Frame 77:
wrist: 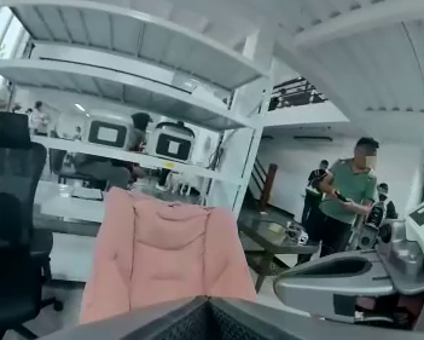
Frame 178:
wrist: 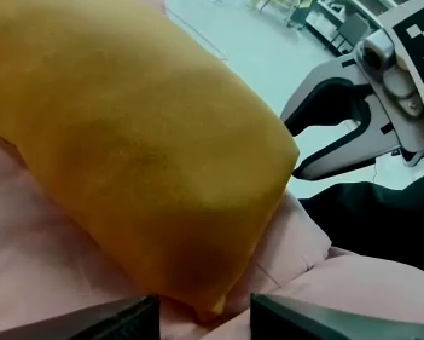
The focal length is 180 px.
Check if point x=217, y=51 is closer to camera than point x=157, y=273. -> no
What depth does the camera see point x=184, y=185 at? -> about 0.10 m
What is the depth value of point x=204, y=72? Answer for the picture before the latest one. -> about 1.56 m
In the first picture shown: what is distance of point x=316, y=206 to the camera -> about 1.78 m
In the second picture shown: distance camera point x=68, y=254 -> about 0.12 m
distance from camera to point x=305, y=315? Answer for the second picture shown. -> about 0.05 m
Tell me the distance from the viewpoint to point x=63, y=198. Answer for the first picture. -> about 1.01 m
